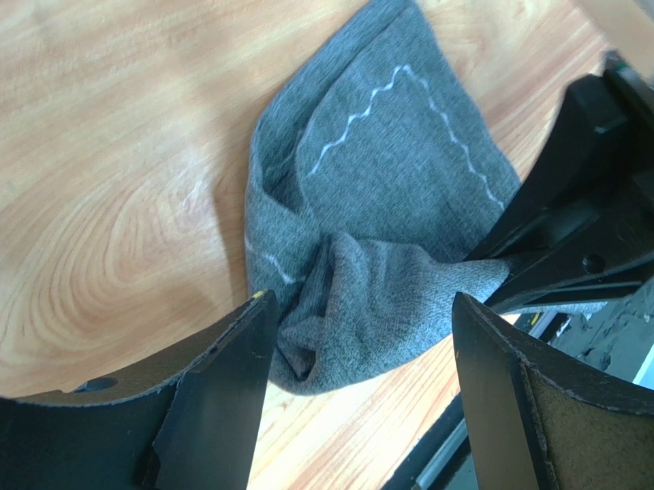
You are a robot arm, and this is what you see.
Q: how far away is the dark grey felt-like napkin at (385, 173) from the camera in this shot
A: 21.9 centimetres
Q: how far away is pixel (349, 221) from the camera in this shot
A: 20.9 centimetres
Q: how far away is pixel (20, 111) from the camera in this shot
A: 14.8 centimetres
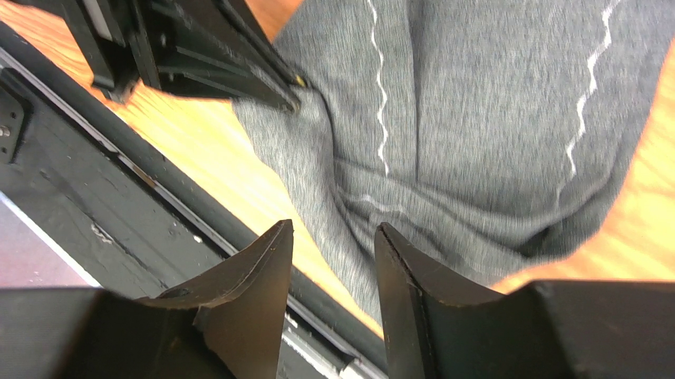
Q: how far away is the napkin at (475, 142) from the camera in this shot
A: 20.3 centimetres
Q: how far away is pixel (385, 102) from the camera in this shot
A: 21.5 centimetres
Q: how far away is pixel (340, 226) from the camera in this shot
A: 22.1 centimetres
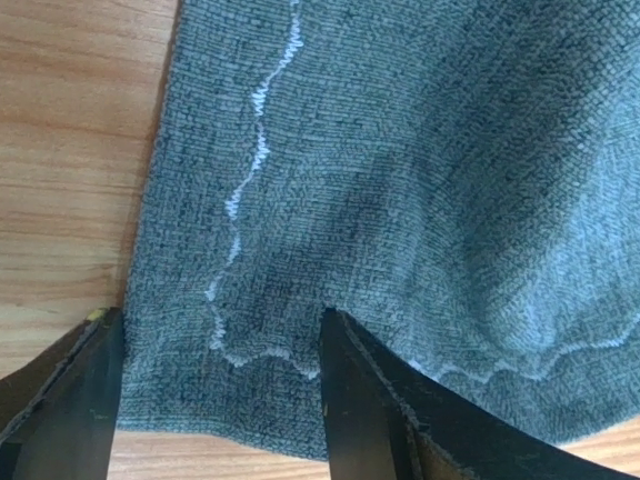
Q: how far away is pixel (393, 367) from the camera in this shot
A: 11.2 centimetres
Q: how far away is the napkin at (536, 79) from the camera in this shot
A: 15.2 centimetres
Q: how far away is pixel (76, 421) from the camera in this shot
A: 10.1 centimetres
